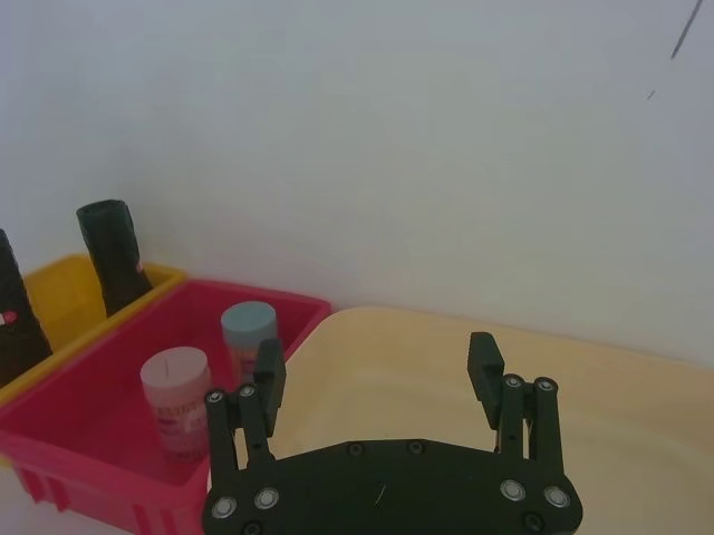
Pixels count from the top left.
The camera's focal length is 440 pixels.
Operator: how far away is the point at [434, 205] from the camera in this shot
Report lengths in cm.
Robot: About 38.0 cm
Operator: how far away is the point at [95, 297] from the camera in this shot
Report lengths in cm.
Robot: About 53.4 cm
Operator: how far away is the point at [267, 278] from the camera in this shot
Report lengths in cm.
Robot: About 48.8 cm
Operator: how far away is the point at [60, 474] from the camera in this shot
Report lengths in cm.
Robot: About 26.6 cm
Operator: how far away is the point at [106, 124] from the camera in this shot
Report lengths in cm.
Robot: About 48.8 cm
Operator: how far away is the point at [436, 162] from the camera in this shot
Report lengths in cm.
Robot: About 36.2 cm
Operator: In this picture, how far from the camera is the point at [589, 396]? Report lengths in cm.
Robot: About 38.8 cm
